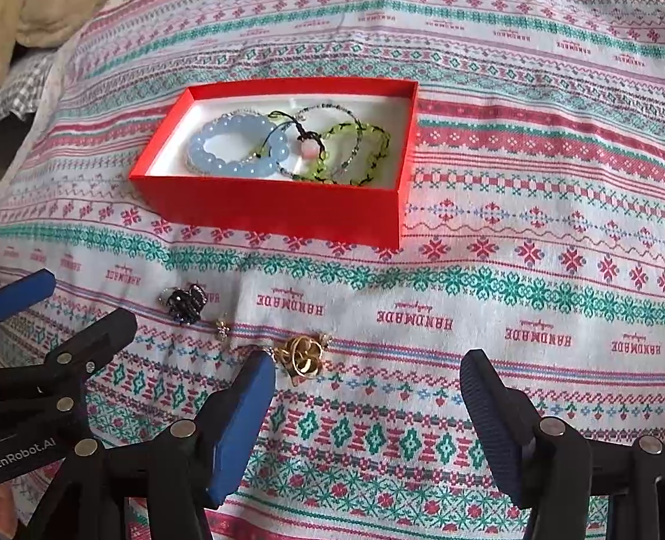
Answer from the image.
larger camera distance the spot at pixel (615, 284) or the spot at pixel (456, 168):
The spot at pixel (456, 168).
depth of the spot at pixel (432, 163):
240 millimeters.
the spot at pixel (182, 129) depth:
245 millimeters.
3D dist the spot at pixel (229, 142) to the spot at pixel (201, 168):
29 millimeters.
